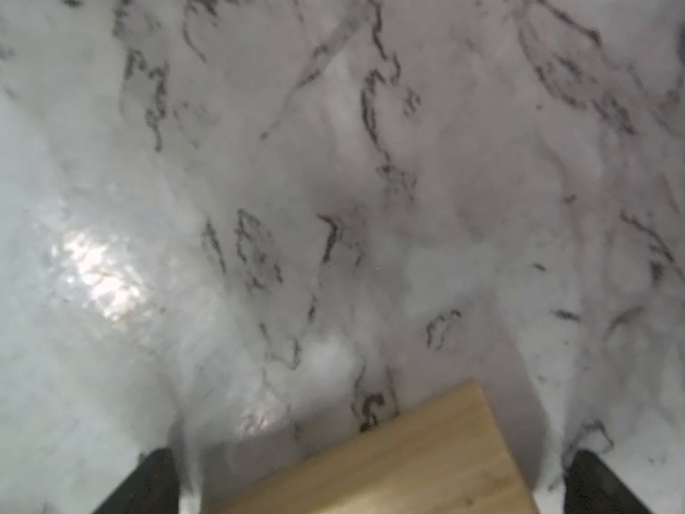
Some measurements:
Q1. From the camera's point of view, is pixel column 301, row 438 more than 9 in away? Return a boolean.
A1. False

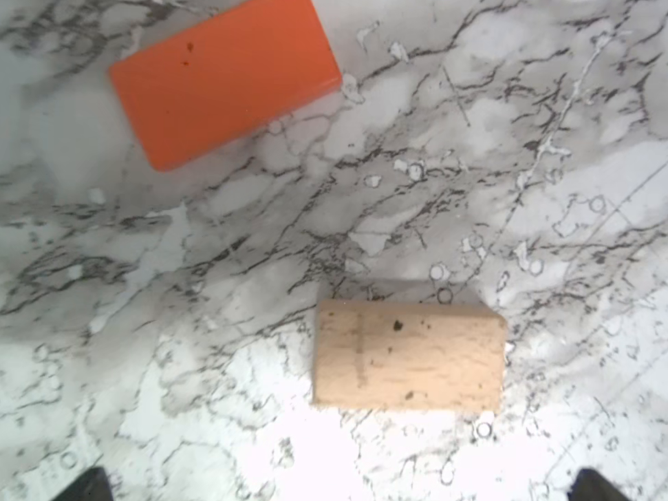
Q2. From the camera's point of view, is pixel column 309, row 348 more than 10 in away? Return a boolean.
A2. False

